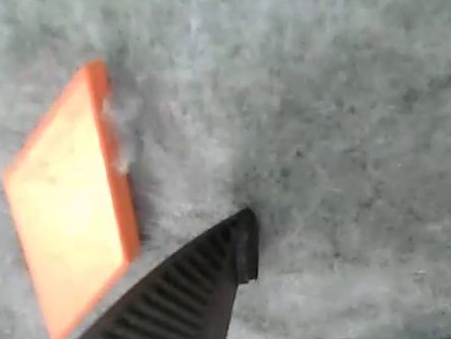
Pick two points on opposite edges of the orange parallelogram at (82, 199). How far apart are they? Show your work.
Actual size ≈ 2.9 cm
Endpoints: (13, 221), (129, 185)
Size in pixels = √((129 − 13)² + (221 − 185)²) = 121 px
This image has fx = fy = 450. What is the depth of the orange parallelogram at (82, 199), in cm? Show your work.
Distance = focal length × actual size / size in pixels = 450 × 2.9 / 121 = 10.8 cm
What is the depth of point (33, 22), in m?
0.100
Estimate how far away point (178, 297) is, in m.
0.092
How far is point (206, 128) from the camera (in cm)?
10.7
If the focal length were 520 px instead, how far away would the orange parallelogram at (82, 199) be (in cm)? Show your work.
Distance = focal length × actual size / size in pixels = 520 × 2.9 / 121 = 12.5 cm
